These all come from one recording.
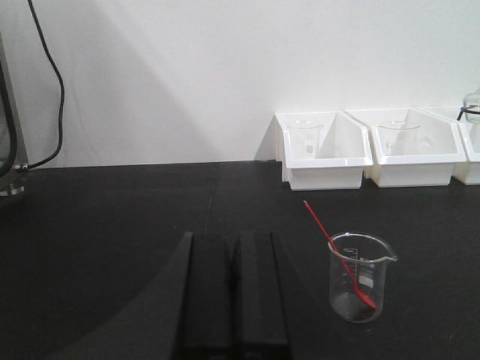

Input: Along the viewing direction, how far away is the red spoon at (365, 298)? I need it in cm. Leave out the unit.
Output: 36.1
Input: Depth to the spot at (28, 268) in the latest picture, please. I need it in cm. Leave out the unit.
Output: 48.9
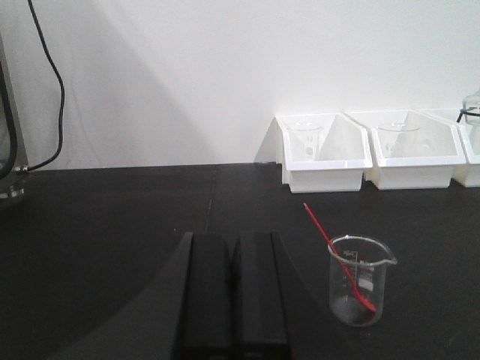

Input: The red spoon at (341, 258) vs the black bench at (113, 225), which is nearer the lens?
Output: red spoon
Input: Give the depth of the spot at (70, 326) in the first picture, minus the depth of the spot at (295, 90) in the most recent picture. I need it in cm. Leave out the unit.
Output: -46.9
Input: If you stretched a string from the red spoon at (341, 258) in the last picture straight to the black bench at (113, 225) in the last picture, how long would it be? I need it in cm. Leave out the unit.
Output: 38.6
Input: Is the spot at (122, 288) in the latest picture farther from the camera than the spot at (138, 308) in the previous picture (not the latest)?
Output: Yep
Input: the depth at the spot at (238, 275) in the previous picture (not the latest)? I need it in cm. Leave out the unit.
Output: 9.3
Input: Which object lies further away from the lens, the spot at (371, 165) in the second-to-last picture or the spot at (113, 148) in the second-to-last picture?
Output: spot at (113, 148) in the second-to-last picture
